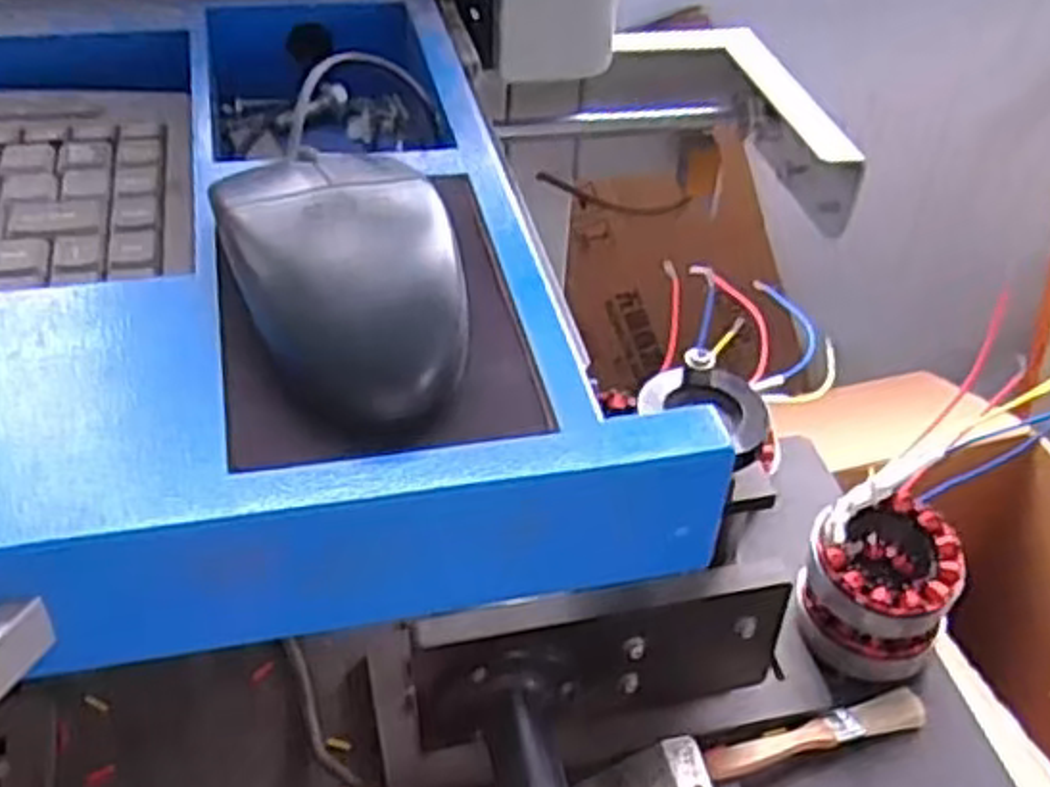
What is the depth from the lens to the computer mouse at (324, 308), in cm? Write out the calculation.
Edge pixels: (349, 153), (349, 429)
Physical size parallel to the image plane ≈ 7.4 cm
Apparent size = 429 - 153 = 276 px
Focal length ≈ 1110 px
Depth = focal length * physical size / apparent size = 1110 * 7.4 / 276 = 29.8 cm
